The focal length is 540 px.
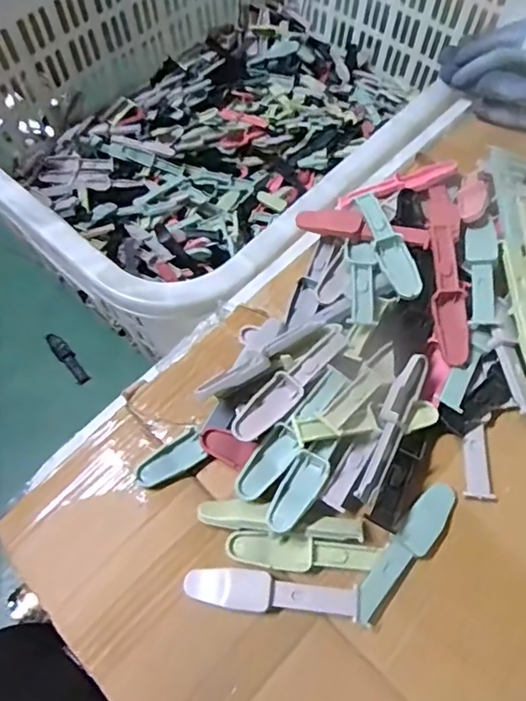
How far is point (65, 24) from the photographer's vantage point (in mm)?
803

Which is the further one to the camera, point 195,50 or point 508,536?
point 195,50

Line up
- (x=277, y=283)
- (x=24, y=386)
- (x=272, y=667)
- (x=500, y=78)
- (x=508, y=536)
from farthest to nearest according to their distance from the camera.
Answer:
1. (x=24, y=386)
2. (x=500, y=78)
3. (x=277, y=283)
4. (x=508, y=536)
5. (x=272, y=667)

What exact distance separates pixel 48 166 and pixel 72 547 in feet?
2.226

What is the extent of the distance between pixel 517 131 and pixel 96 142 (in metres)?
0.647

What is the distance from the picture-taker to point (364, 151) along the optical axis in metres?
0.534

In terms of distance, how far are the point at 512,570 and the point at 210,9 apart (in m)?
1.025

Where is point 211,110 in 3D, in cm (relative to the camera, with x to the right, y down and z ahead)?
(-9.3, -42.9, 96.2)

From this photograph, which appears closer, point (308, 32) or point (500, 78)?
point (500, 78)

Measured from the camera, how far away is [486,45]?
52.7cm

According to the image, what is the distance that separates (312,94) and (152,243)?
478 millimetres

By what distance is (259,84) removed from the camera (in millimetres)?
1019

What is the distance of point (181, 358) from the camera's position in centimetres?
40.6

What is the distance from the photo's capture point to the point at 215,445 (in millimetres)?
361

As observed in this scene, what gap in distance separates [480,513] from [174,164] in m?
0.758

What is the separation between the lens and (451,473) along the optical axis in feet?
1.218

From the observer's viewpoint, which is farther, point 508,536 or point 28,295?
point 28,295

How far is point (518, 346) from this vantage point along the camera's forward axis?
1.276ft

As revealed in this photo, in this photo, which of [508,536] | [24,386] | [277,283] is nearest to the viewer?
[508,536]

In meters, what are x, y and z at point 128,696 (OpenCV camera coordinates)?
(-0.078, 0.200, 0.311)

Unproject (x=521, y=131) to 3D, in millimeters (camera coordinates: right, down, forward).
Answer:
(253, -215, 526)

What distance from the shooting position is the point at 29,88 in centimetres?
81.7

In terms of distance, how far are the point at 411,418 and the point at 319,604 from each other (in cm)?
13.3
